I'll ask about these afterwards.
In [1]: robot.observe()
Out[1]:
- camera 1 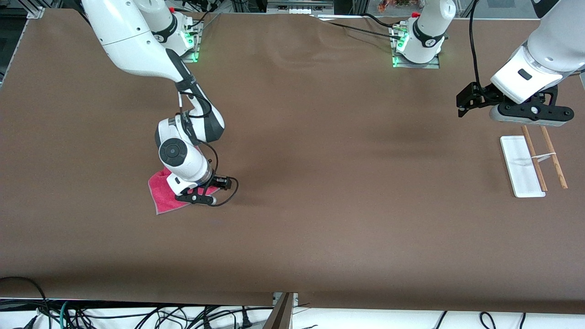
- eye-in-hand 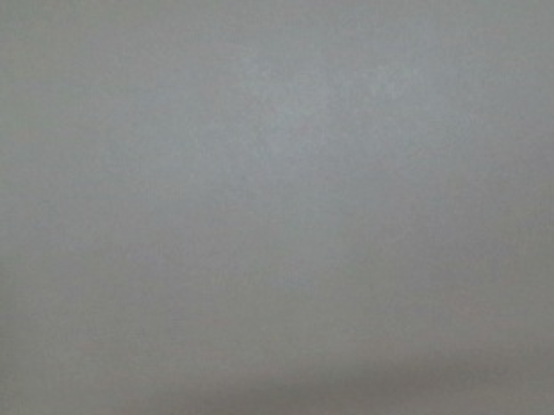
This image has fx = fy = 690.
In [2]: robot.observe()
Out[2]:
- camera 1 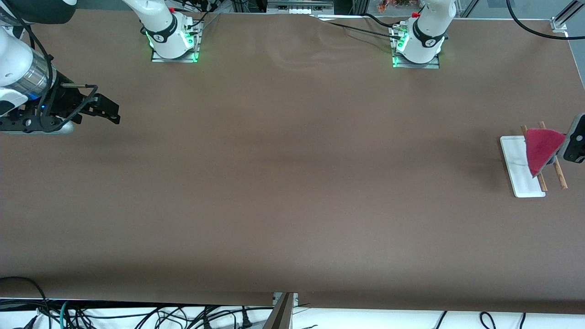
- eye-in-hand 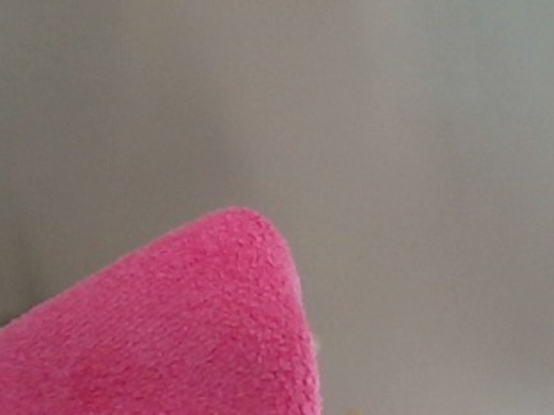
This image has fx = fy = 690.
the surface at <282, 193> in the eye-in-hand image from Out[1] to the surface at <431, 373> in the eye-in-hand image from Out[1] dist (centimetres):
19.1
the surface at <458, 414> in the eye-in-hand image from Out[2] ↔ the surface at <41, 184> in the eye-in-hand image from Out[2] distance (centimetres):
33.2
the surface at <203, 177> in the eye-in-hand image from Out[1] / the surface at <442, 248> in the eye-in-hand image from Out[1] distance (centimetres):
20.1
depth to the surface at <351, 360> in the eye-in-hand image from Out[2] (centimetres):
44.1
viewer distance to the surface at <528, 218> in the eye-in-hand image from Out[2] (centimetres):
52.5
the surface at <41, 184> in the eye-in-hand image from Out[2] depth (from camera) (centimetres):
34.6
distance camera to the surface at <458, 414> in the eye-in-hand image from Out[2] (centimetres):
49.2
